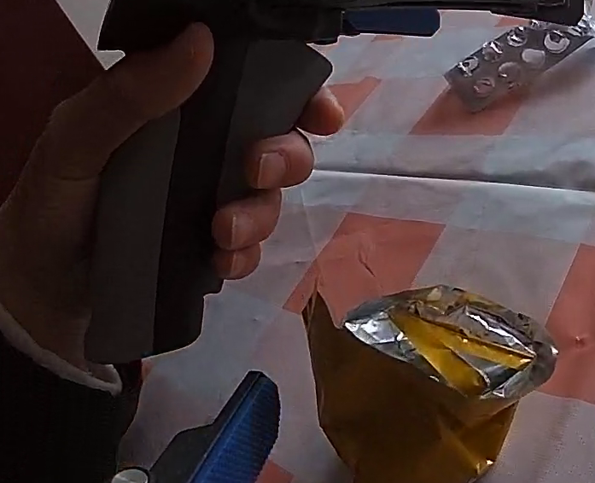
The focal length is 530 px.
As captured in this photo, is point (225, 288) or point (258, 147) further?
point (225, 288)

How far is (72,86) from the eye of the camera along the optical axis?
36.4 centimetres

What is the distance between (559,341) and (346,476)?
0.08 m

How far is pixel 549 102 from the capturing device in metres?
0.22

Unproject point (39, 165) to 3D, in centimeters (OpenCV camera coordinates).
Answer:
(-8.2, -2.2, 14.9)

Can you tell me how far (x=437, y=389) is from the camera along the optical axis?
0.11 metres

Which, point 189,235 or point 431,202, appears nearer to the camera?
point 189,235

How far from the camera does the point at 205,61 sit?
0.446 ft

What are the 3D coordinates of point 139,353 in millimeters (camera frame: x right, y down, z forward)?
(-54, 36, 168)

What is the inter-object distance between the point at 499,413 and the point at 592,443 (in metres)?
0.03

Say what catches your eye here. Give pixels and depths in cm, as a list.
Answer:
- crumpled yellow foil wrapper (434, 398): 11.0 cm

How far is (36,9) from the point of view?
0.33 m

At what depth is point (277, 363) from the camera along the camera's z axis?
0.21 metres

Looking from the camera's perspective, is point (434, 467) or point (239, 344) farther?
point (239, 344)

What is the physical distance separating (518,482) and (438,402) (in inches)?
1.57

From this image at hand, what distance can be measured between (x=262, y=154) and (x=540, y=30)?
167 millimetres

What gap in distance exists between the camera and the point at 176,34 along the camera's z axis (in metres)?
0.13

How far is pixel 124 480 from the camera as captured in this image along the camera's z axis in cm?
8.1
